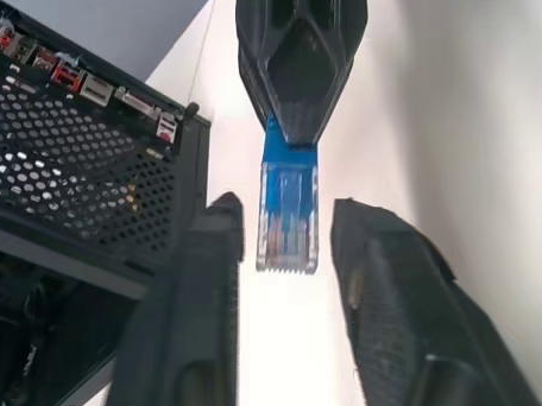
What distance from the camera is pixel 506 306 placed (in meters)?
0.135

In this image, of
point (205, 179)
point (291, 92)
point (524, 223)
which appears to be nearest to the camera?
point (291, 92)

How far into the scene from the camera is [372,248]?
8.1 centimetres

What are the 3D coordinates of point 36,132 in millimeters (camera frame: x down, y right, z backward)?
(-43, -142, -274)

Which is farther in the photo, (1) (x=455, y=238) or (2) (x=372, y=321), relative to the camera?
(1) (x=455, y=238)

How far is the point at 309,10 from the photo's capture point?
9.4 centimetres

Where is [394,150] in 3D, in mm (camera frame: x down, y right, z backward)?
(-22, 51, -197)

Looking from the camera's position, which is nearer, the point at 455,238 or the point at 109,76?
the point at 455,238

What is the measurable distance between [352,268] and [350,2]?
5.5 centimetres

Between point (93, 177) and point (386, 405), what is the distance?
249 mm

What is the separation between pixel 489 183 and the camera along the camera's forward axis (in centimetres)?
15.5

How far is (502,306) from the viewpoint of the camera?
13.6cm

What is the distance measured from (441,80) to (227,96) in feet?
0.763

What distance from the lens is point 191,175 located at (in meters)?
0.344

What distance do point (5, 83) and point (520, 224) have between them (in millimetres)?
289

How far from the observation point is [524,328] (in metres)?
0.128

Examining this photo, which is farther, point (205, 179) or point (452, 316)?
point (205, 179)

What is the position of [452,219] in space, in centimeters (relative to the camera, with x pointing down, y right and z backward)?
(0.5, 6.1, -16.1)

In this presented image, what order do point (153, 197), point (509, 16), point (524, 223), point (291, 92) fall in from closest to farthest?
point (291, 92) < point (524, 223) < point (509, 16) < point (153, 197)

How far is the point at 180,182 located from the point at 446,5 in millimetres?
203

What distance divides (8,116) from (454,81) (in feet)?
0.796

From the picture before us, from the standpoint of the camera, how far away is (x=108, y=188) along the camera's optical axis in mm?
283

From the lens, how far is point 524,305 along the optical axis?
0.428ft
